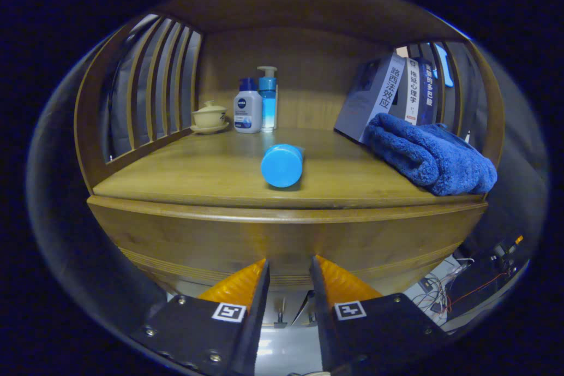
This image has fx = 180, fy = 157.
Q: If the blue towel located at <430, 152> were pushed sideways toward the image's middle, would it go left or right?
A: left
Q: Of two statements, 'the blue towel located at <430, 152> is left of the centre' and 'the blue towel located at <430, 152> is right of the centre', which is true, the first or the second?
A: the second
